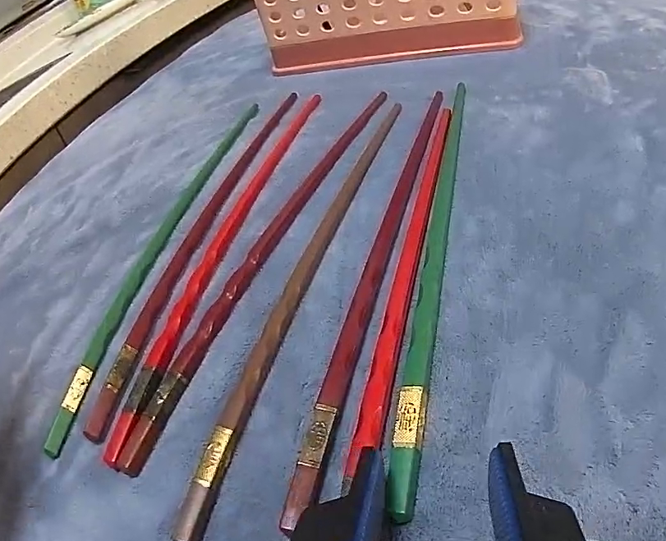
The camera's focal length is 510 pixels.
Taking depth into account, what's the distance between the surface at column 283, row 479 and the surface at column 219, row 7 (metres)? 0.680 m
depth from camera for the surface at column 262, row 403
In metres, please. 0.161 m
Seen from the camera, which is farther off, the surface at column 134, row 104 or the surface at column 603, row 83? The surface at column 134, row 104
